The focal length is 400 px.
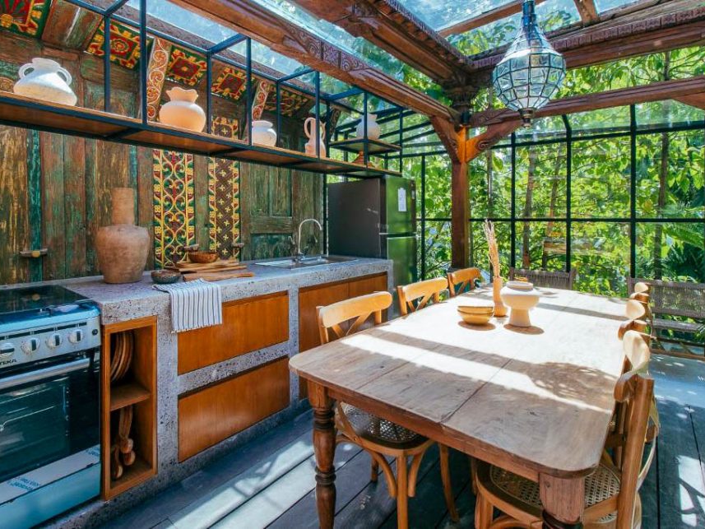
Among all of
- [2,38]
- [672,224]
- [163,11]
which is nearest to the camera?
[2,38]

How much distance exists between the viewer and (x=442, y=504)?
1.78m

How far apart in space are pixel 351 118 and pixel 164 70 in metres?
2.00

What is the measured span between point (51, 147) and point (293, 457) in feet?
7.44

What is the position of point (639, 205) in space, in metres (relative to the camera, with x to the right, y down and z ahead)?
(3.36, -0.69, 4.66)

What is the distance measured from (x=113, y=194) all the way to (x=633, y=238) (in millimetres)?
4162

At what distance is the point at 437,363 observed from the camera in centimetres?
149

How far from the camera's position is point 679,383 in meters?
3.06

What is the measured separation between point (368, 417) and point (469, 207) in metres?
3.00

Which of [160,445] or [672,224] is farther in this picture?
[672,224]

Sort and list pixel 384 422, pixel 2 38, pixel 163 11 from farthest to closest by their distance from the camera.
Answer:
pixel 163 11 → pixel 2 38 → pixel 384 422

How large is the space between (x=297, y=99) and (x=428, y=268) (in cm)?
289

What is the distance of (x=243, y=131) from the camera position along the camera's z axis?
11.3ft

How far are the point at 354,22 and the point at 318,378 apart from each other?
2.06 m

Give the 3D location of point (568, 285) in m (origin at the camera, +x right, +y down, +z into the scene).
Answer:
(2.04, 0.20, 3.77)

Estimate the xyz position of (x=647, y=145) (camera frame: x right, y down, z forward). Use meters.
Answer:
(3.37, -1.36, 4.53)

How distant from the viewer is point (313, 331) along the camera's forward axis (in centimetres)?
285

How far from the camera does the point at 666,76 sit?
4.30 m

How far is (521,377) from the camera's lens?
136 cm

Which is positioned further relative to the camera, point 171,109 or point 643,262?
point 643,262

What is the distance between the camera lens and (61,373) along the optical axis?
1588 millimetres

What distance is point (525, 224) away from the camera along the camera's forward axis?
4.59m
